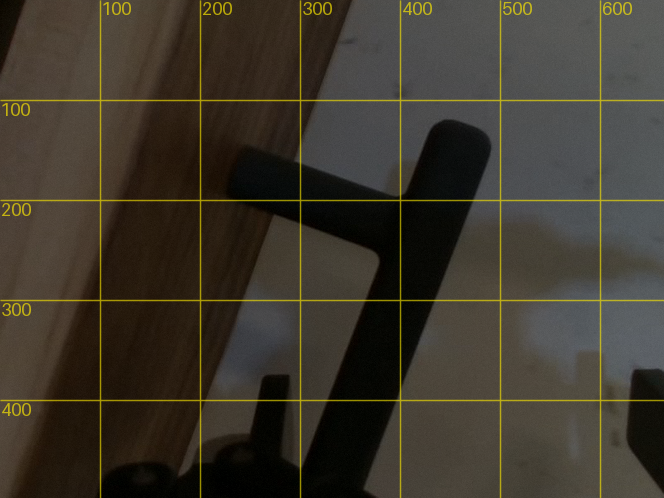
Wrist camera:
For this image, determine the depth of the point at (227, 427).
Maybe 9.7 inches.
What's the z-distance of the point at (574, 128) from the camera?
Roughly 9.3 inches from the viewpoint.
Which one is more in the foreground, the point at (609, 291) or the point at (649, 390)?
the point at (649, 390)
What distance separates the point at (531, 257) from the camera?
Looks like 9.3 inches.
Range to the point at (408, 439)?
I'd say 9.4 inches.
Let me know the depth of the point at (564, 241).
9.2 inches or so.
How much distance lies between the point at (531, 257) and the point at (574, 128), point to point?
They're about 1.6 inches apart.
